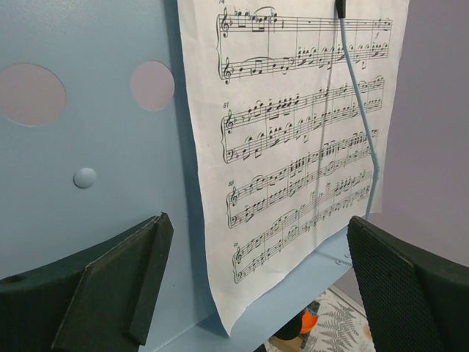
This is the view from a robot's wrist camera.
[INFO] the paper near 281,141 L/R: Right.
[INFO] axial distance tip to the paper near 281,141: 6 cm.
